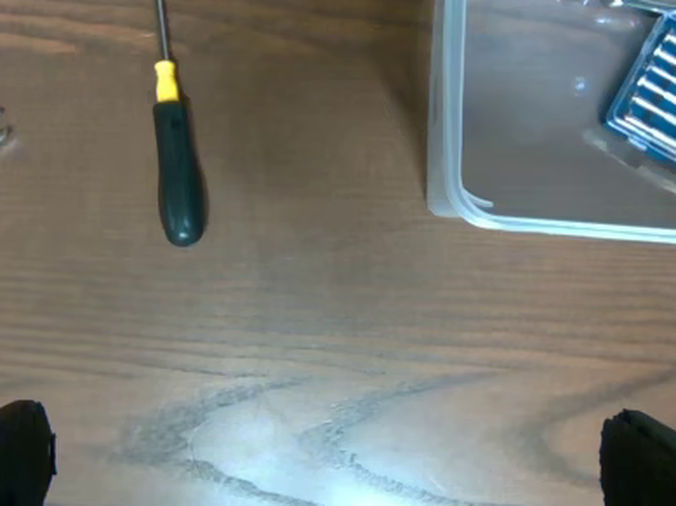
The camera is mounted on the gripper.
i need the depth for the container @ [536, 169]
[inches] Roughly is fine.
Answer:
13 in.
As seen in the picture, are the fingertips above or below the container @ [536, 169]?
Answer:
Below.
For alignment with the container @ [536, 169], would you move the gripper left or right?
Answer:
Right.
